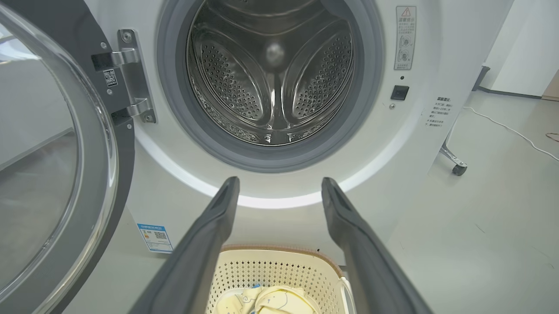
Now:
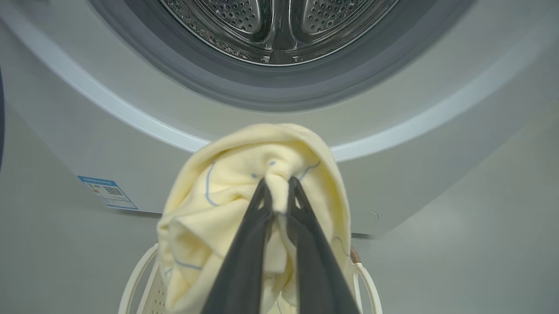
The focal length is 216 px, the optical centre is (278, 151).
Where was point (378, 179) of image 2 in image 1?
hidden
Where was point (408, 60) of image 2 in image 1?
[343, 141]
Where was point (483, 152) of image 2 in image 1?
[411, 190]
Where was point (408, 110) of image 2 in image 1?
[353, 167]
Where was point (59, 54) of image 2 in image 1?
[156, 147]
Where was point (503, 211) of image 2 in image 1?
[482, 246]
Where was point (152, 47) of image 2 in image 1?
[208, 142]
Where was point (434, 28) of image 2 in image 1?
[351, 126]
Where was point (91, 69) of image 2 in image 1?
[171, 154]
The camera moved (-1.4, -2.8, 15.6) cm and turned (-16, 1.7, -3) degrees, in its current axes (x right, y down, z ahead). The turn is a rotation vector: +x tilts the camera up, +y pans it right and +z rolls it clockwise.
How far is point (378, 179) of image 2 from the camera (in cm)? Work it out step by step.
Same point in image 1: hidden, so can't triangulate
Estimated depth ~ 29.4 cm
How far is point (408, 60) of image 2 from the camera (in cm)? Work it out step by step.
Same point in image 1: (343, 141)
Lens distortion: small
With the camera's turn undone = (343, 141) rotated by (16, -1.7, 3) degrees = (341, 82)
Shift in x = 341 - 408 = -67 px
Pixels from centre = 341 - 278 = 63 px
Depth = (focal length * move right - pixels from centre * move ahead) / shift = (216 * (-1.4) - 63 * 15.6) / (-67) = (-302.4 - 982.8) / (-67) = -1285.2 / (-67) = 19.2 cm
